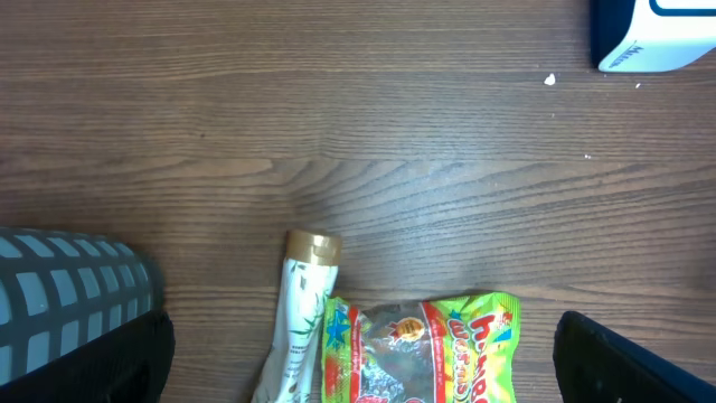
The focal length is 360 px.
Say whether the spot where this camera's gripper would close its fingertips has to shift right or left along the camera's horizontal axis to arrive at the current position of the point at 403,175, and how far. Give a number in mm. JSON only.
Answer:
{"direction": "right", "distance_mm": 43}

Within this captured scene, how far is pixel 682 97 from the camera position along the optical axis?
364 mm

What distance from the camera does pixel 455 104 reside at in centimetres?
36.1

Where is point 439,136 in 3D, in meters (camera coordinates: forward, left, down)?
(0.359, -0.078, -0.065)

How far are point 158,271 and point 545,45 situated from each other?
0.44 m

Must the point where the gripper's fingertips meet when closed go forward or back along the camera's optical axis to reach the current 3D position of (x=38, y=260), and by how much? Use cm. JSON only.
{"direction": "forward", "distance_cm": 10.4}

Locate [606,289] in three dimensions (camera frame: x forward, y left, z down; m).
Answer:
(0.351, -0.241, 0.085)

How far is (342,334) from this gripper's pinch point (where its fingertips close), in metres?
0.23

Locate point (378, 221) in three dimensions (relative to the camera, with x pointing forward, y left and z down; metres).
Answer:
(0.353, -0.018, 0.018)

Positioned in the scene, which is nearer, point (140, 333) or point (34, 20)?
point (140, 333)

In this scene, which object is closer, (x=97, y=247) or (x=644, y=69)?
(x=97, y=247)

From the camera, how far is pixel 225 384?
0.34m

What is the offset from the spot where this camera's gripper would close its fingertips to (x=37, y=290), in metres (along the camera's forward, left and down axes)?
(0.097, 0.172, 0.013)

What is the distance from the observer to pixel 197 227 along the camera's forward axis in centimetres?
35.0

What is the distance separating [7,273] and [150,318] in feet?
0.50

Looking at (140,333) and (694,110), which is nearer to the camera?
(140,333)

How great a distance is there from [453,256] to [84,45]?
423 millimetres

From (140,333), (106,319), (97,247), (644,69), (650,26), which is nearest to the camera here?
(140,333)

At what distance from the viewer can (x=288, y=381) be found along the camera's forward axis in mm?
292

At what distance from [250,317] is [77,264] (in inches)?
6.16

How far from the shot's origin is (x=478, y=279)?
35.0 cm

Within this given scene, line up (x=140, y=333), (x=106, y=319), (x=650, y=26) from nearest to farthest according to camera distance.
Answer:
1. (x=140, y=333)
2. (x=106, y=319)
3. (x=650, y=26)

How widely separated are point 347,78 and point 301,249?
17.5 cm

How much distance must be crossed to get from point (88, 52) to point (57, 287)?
0.27 metres

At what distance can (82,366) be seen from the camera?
7.0 cm

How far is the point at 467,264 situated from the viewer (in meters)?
0.35

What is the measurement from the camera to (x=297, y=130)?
0.36m
